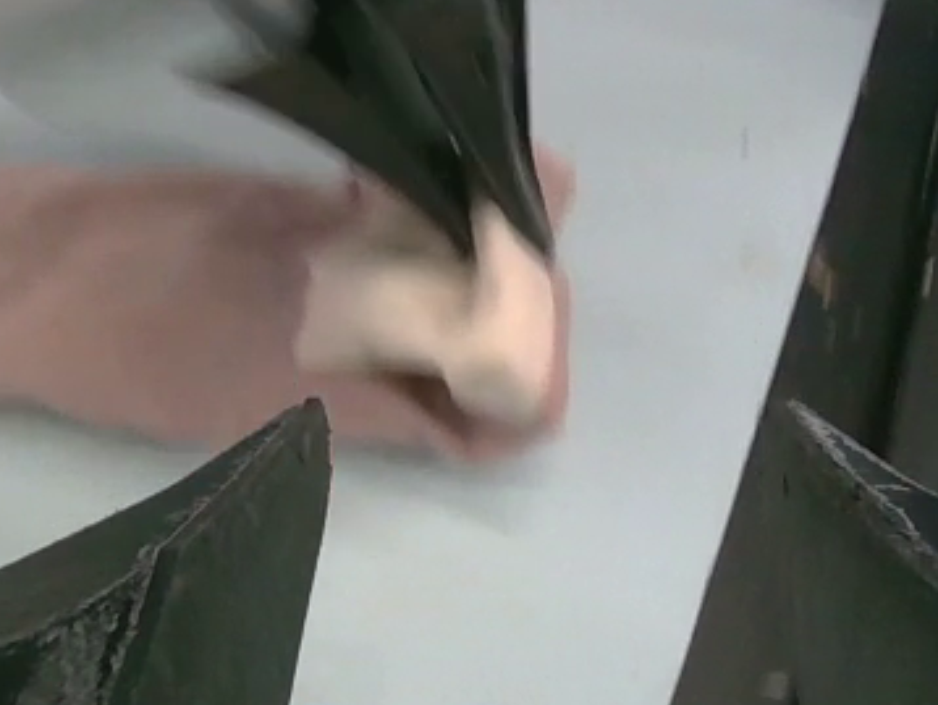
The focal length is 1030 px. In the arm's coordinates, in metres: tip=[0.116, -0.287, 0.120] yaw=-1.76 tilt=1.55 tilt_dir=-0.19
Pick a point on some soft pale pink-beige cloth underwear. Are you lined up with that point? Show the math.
Soft pale pink-beige cloth underwear: at (121, 302)
Spot straight below the gripper: (529, 688)
Error right in the image: about -0.112 m
Error up in the image: about 0.096 m
Image right, in the arm's axes = (cos(yaw), sin(yaw)) = (cos(-1.76), sin(-1.76)) = (-0.188, -0.982)
Image up, in the arm's axes = (-sin(yaw), cos(yaw)) = (0.982, -0.188)
Move = error right * image right + error up * image up = -0.112 * (-0.188, -0.982) + 0.096 * (0.982, -0.188) = (0.115, 0.092) m
New position = tip + move = (0.116, -0.287) + (0.115, 0.092) = (0.231, -0.195) m
Length of the move = sqrt(0.115^2 + 0.092^2) = 0.147 m
Lined up (within 0.02 m)? 0.147 >= 0.02, so no
